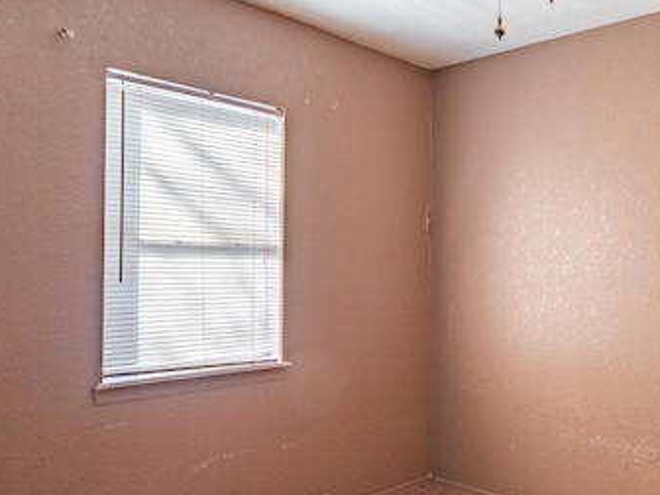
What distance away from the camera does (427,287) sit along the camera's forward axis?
3.91 metres

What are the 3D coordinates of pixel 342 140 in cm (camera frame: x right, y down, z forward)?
(8, -52, 352)

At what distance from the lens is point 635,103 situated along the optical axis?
303cm

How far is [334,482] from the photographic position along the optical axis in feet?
11.2

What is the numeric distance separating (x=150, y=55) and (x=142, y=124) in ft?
0.88

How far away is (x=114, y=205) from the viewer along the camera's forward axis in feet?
9.14

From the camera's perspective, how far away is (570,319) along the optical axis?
3229mm

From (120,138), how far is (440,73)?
6.13ft

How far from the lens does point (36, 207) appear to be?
2.61 metres

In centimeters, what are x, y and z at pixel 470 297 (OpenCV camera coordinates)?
(76, 27, 371)

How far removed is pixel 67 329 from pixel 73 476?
20.5 inches

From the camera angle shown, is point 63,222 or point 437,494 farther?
point 437,494

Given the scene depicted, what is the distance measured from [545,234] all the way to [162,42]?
189 cm

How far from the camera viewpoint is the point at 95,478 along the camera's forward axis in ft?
8.81

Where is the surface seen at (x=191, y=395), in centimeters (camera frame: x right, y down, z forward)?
(-54, 60, 294)

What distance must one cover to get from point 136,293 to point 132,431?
0.52 m

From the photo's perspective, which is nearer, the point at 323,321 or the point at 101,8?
the point at 101,8

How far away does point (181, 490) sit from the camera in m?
2.89

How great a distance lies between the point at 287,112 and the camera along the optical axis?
3302mm

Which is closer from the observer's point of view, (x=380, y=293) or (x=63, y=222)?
(x=63, y=222)

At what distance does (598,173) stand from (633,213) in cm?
26
